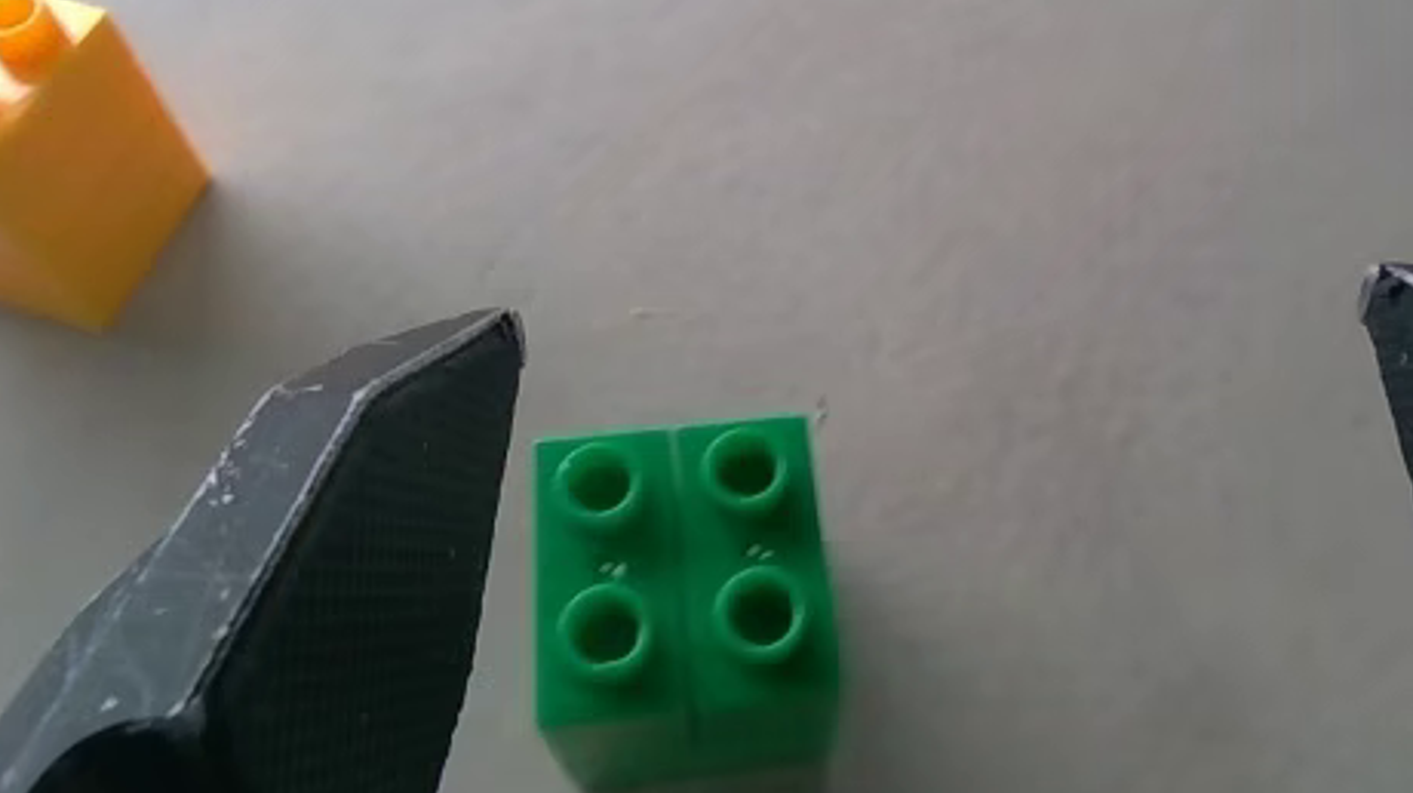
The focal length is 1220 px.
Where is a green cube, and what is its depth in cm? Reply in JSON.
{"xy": [686, 653], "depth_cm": 12.1}
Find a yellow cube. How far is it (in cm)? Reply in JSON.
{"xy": [29, 176], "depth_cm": 16.2}
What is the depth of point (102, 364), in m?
0.175
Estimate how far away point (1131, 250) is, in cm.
19.1
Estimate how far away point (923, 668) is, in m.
0.152
